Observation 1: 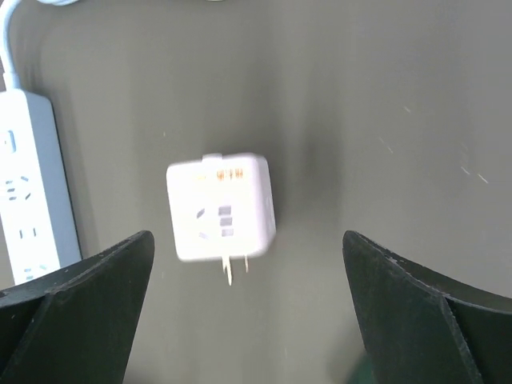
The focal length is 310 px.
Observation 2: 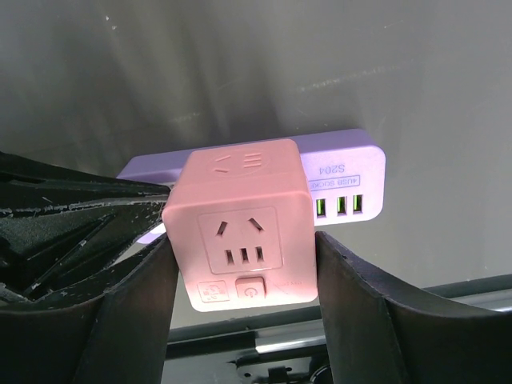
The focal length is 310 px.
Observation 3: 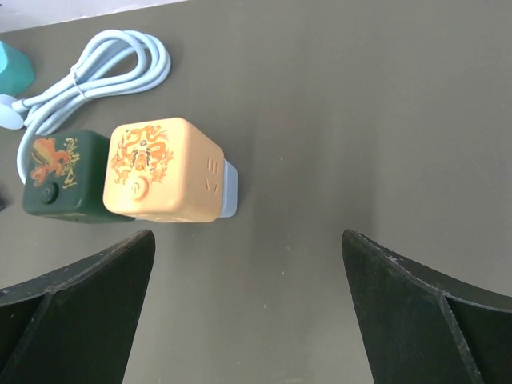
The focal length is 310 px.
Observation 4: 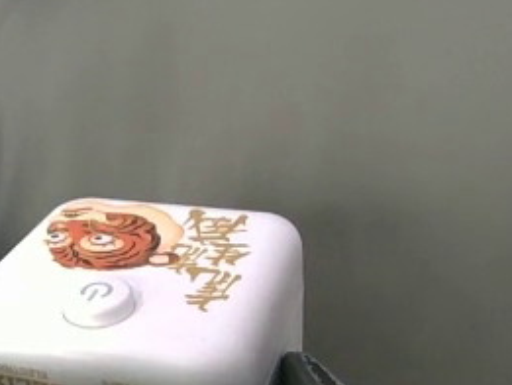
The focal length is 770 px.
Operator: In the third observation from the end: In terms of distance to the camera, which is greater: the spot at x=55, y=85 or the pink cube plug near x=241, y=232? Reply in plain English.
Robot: The spot at x=55, y=85, I'd say.
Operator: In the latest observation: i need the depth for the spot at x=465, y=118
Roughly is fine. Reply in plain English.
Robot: That's 7 in.
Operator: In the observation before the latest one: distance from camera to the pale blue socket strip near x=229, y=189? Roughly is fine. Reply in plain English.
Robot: 9 in from the camera.
